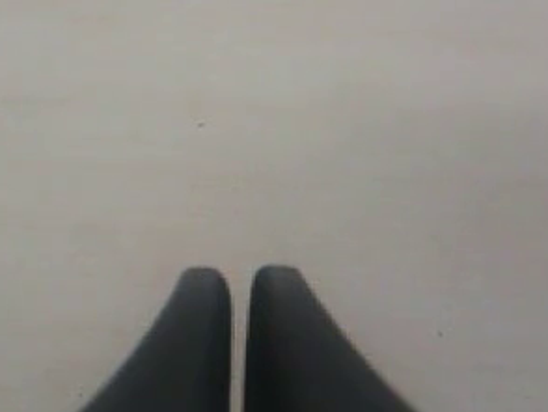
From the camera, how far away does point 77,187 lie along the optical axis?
0.455 m

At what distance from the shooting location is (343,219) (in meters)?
0.457

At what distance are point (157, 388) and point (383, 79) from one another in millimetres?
511

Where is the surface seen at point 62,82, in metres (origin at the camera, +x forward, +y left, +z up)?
(0.538, 0.126, 0.073)

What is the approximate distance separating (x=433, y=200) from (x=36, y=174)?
0.204 m

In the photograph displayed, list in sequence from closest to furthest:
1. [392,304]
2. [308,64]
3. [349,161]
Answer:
1. [392,304]
2. [349,161]
3. [308,64]

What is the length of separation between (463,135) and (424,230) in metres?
0.101

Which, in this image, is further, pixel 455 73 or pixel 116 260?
pixel 455 73

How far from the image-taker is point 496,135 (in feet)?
1.768

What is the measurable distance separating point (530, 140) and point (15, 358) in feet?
1.048

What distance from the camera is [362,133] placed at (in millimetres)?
526

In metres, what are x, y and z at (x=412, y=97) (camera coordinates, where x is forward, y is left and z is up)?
(0.566, -0.086, 0.067)

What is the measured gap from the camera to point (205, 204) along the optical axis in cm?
45.5

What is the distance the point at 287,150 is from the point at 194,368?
41.7 centimetres

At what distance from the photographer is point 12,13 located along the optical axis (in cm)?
60.4

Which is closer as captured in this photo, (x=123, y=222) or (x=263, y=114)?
(x=123, y=222)

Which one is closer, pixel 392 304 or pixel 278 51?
pixel 392 304

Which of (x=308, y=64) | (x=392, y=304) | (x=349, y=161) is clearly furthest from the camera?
(x=308, y=64)

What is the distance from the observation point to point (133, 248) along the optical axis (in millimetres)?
422

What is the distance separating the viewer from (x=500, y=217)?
472 mm

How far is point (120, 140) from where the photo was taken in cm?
49.3

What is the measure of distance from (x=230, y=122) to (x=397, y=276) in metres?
0.148

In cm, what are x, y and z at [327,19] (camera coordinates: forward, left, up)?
(64.8, -3.8, 13.3)
